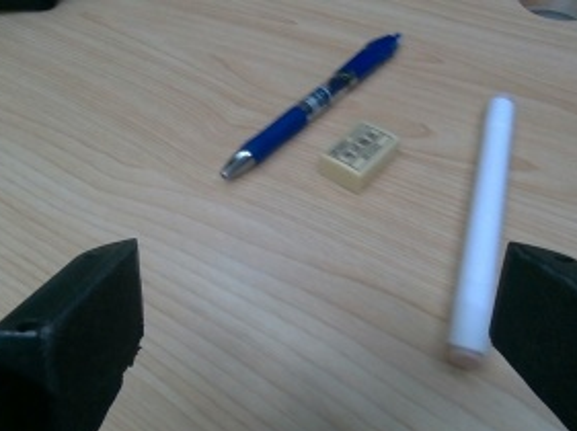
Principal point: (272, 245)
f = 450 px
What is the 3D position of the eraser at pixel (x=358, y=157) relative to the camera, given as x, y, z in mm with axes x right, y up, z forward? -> [38, 39, 196]
